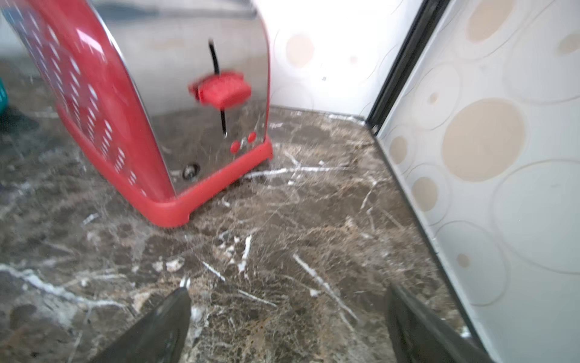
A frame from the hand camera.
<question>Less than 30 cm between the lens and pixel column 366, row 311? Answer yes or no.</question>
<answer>yes</answer>
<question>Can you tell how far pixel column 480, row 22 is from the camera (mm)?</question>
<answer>Roughly 285 mm from the viewpoint.</answer>
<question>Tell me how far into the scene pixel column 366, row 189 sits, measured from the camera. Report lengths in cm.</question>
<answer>Maybe 32 cm.</answer>
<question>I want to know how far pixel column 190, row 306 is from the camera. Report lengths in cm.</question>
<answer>9 cm, roughly.</answer>
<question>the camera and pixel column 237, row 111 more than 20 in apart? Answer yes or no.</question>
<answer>no</answer>
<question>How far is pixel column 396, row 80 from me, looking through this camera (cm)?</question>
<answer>42 cm.</answer>
